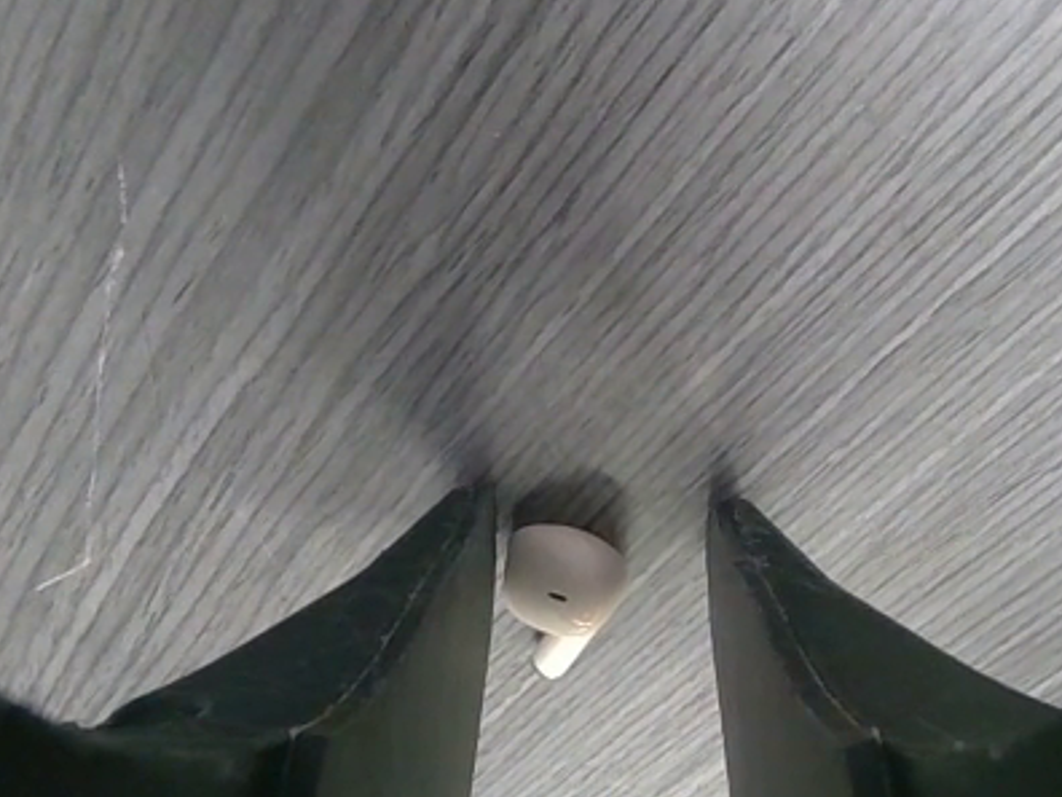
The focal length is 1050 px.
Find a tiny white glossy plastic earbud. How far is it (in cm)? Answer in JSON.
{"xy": [567, 578], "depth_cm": 15.1}
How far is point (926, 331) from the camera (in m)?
0.132
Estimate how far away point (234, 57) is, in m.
0.112
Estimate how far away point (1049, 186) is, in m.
0.120
